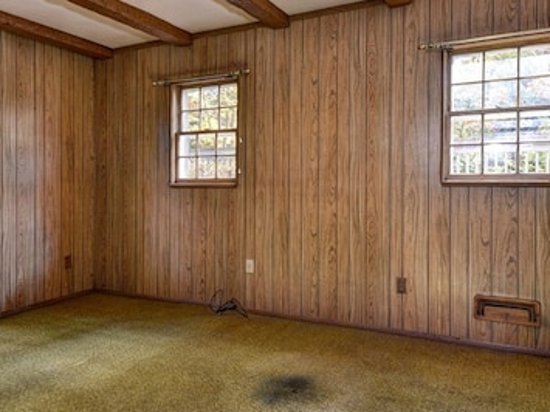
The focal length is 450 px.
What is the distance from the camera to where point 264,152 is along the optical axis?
4.09m

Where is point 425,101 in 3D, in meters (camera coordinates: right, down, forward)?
(1.14, -0.79, 3.40)

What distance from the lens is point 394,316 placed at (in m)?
3.58

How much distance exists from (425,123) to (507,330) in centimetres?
160

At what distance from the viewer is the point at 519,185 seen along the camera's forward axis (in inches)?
123

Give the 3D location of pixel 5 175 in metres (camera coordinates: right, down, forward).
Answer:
(-2.46, -0.28, 4.13)

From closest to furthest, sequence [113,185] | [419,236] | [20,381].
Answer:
1. [20,381]
2. [419,236]
3. [113,185]

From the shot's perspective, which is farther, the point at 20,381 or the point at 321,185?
the point at 321,185

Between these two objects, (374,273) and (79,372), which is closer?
(79,372)

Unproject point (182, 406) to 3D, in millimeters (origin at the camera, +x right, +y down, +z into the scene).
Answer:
(-487, 1051, 2409)

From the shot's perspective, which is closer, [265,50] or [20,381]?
[20,381]

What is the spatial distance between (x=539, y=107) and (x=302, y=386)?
2.39m

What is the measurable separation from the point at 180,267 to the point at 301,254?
1338 millimetres

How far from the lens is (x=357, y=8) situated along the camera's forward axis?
11.9ft

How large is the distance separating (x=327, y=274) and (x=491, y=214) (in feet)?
4.46

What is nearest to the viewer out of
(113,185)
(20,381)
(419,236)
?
(20,381)

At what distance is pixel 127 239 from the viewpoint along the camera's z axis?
4.85m

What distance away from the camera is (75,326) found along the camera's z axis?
3.83m

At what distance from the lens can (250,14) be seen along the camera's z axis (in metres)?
3.64

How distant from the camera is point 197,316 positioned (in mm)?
4080

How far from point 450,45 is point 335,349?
7.68ft

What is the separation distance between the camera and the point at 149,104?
4668 millimetres

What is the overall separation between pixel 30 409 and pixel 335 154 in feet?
8.87
